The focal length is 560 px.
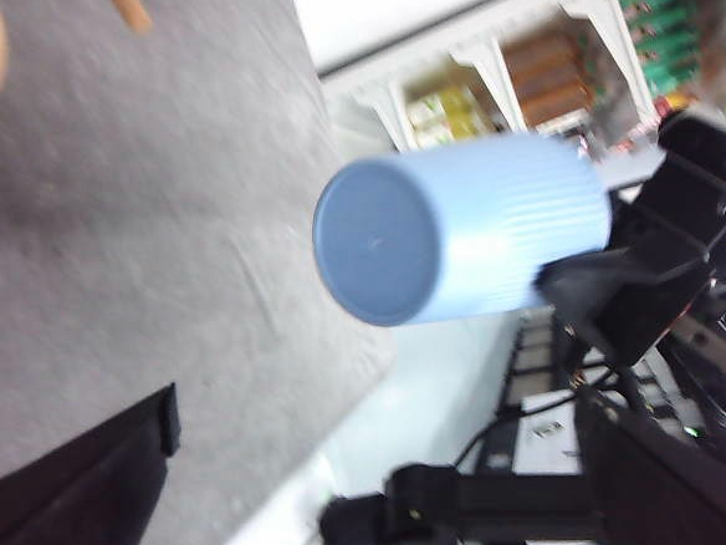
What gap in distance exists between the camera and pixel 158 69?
556 mm

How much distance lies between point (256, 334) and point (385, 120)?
1309 mm

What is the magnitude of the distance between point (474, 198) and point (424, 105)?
164.0 cm

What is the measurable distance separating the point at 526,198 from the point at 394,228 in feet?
0.167

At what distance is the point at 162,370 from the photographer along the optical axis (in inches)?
17.52

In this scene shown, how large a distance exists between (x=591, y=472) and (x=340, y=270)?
129mm

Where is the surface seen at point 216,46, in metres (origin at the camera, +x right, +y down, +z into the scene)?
(-0.174, -0.269, 0.679)

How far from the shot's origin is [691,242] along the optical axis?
0.788 feet

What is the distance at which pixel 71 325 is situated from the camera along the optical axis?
38.0 cm

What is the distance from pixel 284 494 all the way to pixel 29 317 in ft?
0.990

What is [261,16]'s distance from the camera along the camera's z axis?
2.743ft

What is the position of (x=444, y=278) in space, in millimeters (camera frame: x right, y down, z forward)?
(29, 2, 200)

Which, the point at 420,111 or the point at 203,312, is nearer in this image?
the point at 203,312

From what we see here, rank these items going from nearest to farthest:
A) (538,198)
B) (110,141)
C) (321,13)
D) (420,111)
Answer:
(538,198), (110,141), (321,13), (420,111)

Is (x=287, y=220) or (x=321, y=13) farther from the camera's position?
(x=321, y=13)

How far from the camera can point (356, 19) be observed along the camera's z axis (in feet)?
4.654

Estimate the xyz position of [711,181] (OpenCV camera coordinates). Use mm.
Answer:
(155, -41, 249)

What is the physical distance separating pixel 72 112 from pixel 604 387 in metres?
0.414

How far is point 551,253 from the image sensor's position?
0.218 m

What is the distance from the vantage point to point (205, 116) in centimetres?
61.0

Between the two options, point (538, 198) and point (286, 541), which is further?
point (286, 541)

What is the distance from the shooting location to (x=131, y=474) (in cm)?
10.2

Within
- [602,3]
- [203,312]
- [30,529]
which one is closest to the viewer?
[30,529]
